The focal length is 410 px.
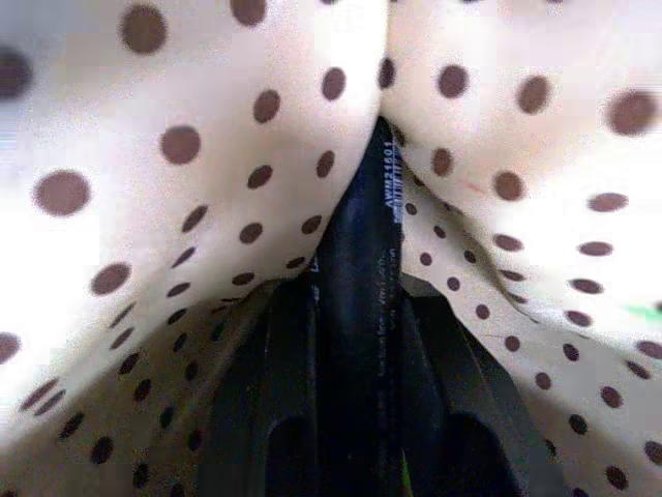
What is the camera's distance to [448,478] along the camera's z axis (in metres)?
0.064

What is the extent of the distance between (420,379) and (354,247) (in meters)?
0.026

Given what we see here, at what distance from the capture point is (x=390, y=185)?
0.254ft

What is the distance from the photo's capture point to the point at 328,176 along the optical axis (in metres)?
0.069

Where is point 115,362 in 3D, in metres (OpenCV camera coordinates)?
(-0.037, 0.020, 0.072)

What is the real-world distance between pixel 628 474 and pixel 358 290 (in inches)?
2.48

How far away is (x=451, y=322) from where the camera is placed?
71 millimetres

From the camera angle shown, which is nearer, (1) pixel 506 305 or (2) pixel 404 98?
(2) pixel 404 98

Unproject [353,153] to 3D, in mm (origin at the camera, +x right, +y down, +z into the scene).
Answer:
(5, -16, 70)

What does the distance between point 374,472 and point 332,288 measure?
3.7cm

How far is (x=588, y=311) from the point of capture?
0.249ft

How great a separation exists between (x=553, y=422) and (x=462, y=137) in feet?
0.222

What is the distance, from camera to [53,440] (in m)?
0.067

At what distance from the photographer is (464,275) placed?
0.104 m

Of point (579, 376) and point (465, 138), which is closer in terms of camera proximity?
point (465, 138)

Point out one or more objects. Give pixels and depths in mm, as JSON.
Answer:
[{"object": "dark slim marker", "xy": [365, 206], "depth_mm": 75}]

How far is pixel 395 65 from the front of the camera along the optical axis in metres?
0.061
